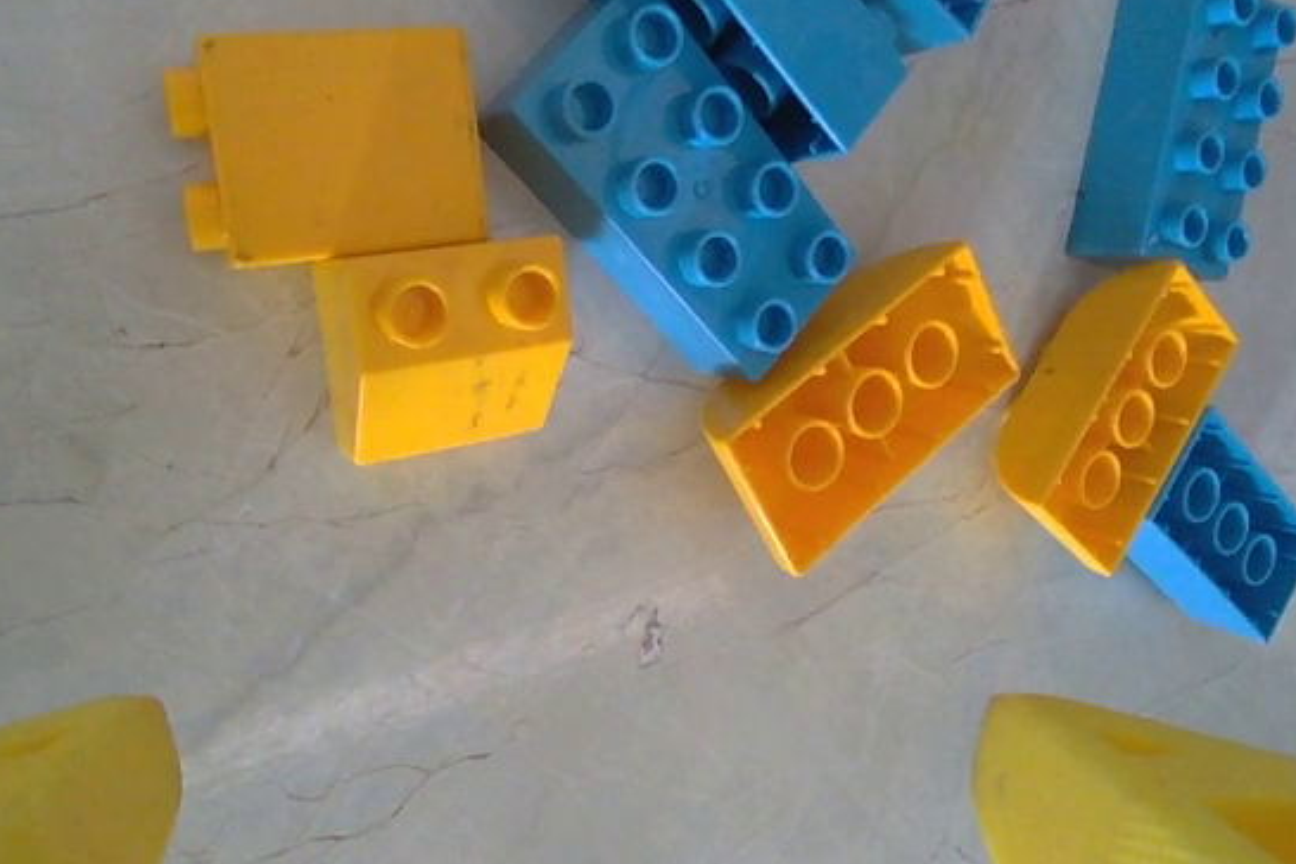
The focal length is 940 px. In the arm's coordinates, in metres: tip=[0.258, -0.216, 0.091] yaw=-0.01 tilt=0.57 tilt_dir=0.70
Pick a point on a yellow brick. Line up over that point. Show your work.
Yellow brick: pixel (447, 342)
Spot straight below the gripper: (384, 564)
Offset right in the image ≈ 0.002 m
Offset up in the image ≈ 0.039 m
Image right, in the arm's axes = (cos(yaw), sin(yaw)) = (cos(-0.01), sin(-0.01)) = (1.000, -0.010)
Image up, in the arm's axes = (-sin(yaw), cos(yaw)) = (0.010, 1.000)
Move = offset right × image right + offset up × image up = 0.002 × (1.000, -0.010) + 0.039 × (0.010, 1.000) = (0.002, 0.039) m
New position = tip + move = (0.258, -0.216) + (0.002, 0.039) = (0.260, -0.177) m
Distance to move = √(0.002² + 0.039²) = 0.039 m
Lined up before the move (within 0.02 m)? 0.039 ≥ 0.02, so no
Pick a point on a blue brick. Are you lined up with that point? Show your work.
Blue brick: pixel (620, 126)
Spot straight below the gripper: (384, 564)
Offset right in the image ≈ 0.033 m
Offset up in the image ≈ 0.071 m
Image right, in the arm's axes = (cos(yaw), sin(yaw)) = (cos(-0.01), sin(-0.01)) = (1.000, -0.010)
Image up, in the arm's axes = (-sin(yaw), cos(yaw)) = (0.010, 1.000)
Move = offset right × image right + offset up × image up = 0.033 × (1.000, -0.010) + 0.071 × (0.010, 1.000) = (0.034, 0.071) m
New position = tip + move = (0.258, -0.216) + (0.034, 0.071) = (0.292, -0.145) m
Distance to move = √(0.034² + 0.071²) = 0.079 m
Lined up (within 0.02 m)? 0.079 ≥ 0.02, so no
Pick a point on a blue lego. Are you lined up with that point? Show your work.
Blue lego: pixel (1190, 91)
Spot straight below the gripper: (384, 564)
Offset right in the image ≈ 0.172 m
Offset up in the image ≈ 0.089 m
Image right, in the arm's axes = (cos(yaw), sin(yaw)) = (cos(-0.01), sin(-0.01)) = (1.000, -0.010)
Image up, in the arm's axes = (-sin(yaw), cos(yaw)) = (0.010, 1.000)
Move = offset right × image right + offset up × image up = 0.172 × (1.000, -0.010) + 0.089 × (0.010, 1.000) = (0.173, 0.087) m
New position = tip + move = (0.258, -0.216) + (0.173, 0.087) = (0.431, -0.129) m
Distance to move = √(0.173² + 0.087²) = 0.194 m
Lined up (within 0.02 m)? 0.194 ≥ 0.02, so no
